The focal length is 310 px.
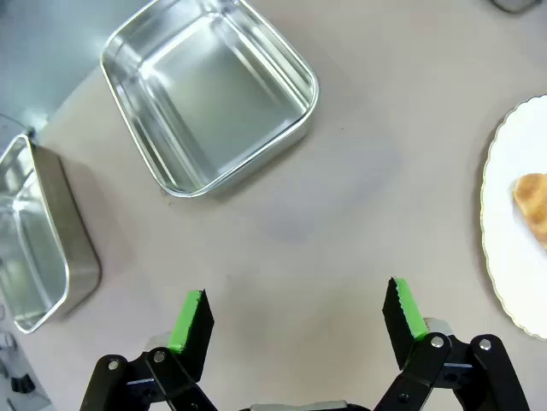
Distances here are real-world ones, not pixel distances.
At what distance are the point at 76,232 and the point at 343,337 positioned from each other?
25.5cm

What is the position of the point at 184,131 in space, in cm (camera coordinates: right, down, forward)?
(-7.9, -6.9, 25.8)

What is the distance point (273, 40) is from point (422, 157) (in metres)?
0.148

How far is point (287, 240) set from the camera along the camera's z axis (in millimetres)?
241

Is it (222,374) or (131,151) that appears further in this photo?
(131,151)

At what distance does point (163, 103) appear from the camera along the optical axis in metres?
0.263

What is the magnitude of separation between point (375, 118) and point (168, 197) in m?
0.188

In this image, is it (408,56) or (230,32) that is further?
(230,32)

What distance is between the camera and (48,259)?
287 mm

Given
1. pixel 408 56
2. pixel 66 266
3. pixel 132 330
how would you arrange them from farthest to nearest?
pixel 132 330 > pixel 408 56 > pixel 66 266

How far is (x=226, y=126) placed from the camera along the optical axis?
0.258m

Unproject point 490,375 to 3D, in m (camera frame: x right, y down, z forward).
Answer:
(0.067, 0.051, 0.070)

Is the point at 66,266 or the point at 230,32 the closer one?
the point at 66,266

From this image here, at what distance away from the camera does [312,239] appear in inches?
9.35

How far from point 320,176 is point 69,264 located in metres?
0.220

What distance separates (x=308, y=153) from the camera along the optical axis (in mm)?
243

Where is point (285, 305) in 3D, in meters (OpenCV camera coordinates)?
(0.009, 0.075, 0.237)

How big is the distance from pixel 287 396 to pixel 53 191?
0.283 m

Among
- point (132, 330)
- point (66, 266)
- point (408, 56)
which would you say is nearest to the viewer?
point (66, 266)

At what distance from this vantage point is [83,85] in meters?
0.295

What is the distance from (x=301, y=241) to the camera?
239 mm

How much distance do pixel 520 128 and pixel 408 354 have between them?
224 mm

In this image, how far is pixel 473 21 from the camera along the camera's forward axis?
0.224 m
